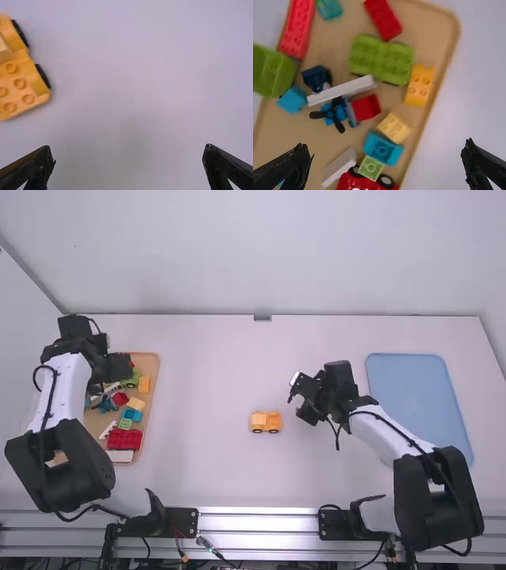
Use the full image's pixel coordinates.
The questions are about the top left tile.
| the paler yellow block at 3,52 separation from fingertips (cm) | 13 |
